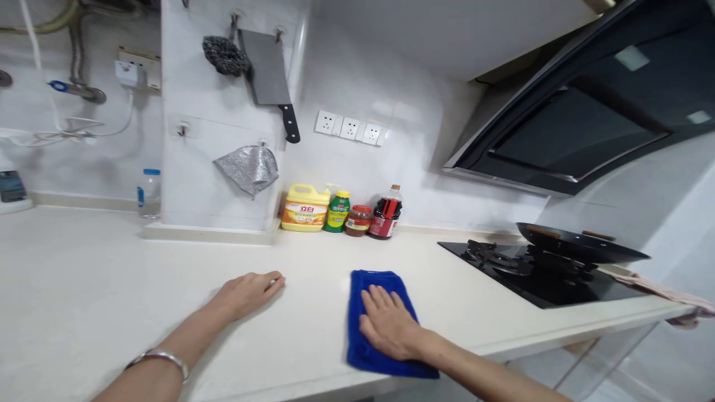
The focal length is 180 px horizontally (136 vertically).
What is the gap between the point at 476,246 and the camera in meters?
0.829

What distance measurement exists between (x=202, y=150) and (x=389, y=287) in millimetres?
609

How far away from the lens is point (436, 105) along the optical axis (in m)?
0.726

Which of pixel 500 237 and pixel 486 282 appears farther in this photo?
pixel 500 237

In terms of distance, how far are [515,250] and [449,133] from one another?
121.0cm

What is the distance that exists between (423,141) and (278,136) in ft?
1.873

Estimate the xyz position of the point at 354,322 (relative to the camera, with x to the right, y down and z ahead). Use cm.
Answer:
(-1.4, 27.5, 31.3)

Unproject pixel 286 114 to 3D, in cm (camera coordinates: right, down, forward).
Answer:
(-18.0, -26.7, 42.6)

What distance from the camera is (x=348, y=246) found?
2.204 feet

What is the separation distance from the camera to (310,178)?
2.273 ft

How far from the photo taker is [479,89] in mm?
733

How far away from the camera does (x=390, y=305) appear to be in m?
0.352

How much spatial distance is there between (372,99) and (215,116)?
0.491m

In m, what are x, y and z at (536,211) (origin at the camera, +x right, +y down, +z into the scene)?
(1.158, 0.092, 1.218)

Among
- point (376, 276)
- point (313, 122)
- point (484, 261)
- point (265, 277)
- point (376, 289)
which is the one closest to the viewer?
point (265, 277)

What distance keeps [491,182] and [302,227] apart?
3.179 ft

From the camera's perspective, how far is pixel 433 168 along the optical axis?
2.690 feet

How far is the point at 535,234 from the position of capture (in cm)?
84.3

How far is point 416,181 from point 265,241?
66.1 centimetres

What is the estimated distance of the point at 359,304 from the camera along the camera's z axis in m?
0.358

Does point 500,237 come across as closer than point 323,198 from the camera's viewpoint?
No

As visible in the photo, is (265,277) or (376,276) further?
(376,276)

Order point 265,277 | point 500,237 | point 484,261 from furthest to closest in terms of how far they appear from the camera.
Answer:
point 500,237 → point 484,261 → point 265,277
